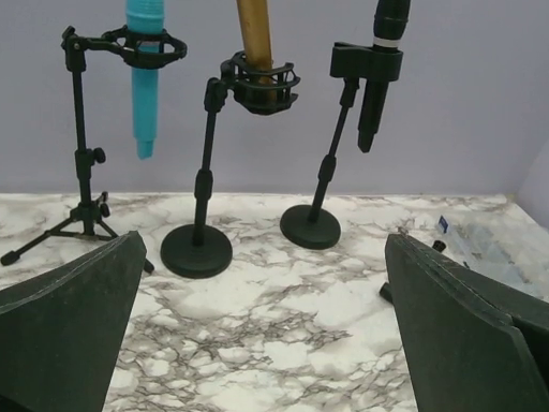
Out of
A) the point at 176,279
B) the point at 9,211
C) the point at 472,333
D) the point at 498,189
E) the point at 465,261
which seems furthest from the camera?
the point at 498,189

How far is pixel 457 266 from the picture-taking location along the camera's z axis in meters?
0.110

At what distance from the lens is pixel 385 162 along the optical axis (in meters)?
0.854

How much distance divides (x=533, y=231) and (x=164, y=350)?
2.580 feet

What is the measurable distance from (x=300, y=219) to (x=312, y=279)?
5.04 inches

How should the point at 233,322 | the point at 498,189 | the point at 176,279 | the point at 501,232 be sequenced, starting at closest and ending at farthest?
1. the point at 233,322
2. the point at 176,279
3. the point at 501,232
4. the point at 498,189

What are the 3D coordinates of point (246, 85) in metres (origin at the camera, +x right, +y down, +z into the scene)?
(-0.033, -0.142, 0.493)

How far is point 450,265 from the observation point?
0.110 meters

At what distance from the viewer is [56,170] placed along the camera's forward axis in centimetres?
69.9

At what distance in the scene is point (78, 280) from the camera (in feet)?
0.340

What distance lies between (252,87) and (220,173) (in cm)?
31.3

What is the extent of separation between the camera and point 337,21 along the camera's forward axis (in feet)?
2.156

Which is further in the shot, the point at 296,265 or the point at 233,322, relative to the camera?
the point at 296,265

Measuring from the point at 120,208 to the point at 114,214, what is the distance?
0.061 feet

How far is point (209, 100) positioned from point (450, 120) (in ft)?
1.776

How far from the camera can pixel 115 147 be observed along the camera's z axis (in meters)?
0.703

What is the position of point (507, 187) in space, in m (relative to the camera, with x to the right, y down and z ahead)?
(0.561, -0.045, 0.989)

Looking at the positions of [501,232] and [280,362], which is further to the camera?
[501,232]

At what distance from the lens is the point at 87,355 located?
0.109 metres

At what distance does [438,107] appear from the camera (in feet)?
2.626

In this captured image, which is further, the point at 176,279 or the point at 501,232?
the point at 501,232

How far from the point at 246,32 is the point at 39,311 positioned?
450mm

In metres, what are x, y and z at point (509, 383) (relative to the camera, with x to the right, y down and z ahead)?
(0.041, 0.031, 0.072)
